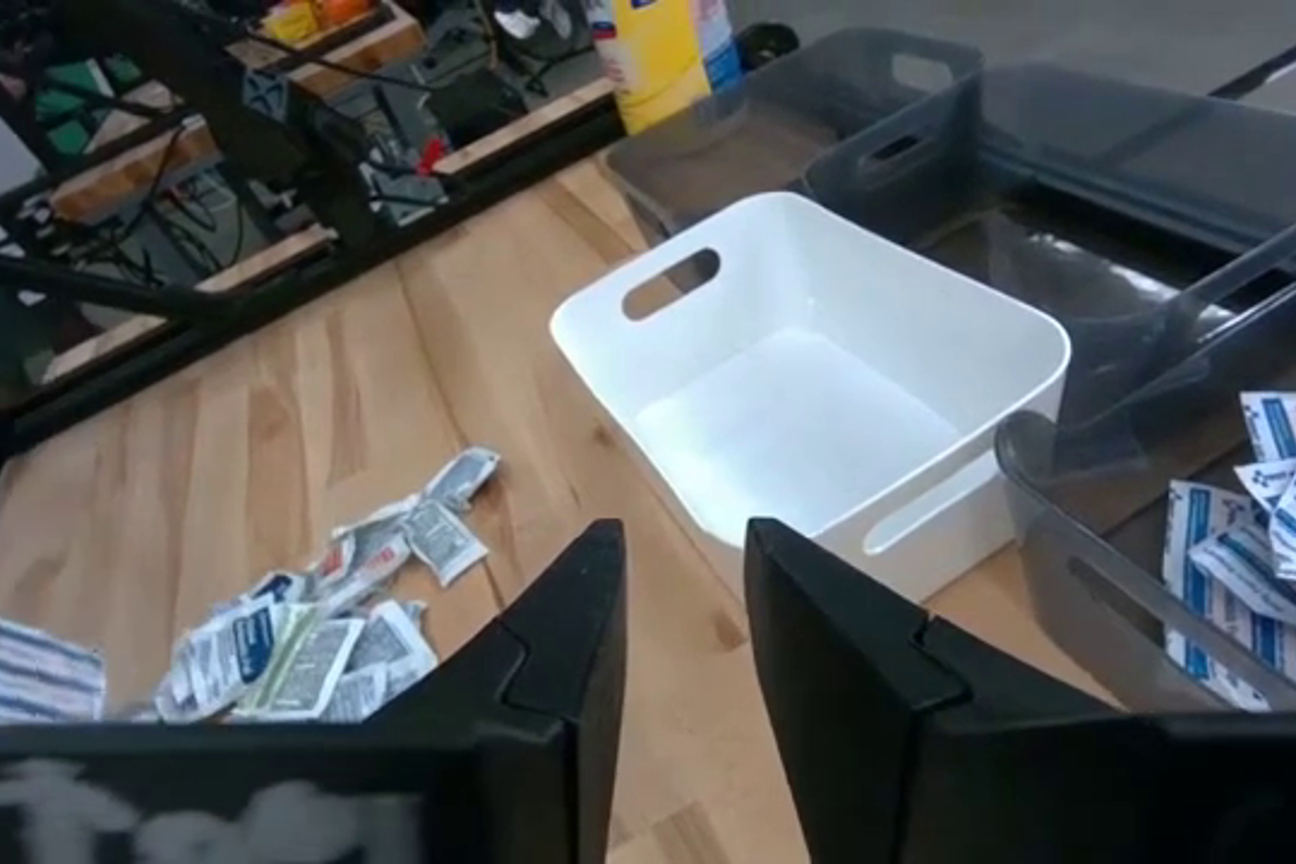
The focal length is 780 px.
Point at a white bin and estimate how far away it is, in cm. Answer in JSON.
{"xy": [810, 392], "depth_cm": 39.0}
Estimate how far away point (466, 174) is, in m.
0.729
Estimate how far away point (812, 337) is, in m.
0.414
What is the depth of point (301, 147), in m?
0.612
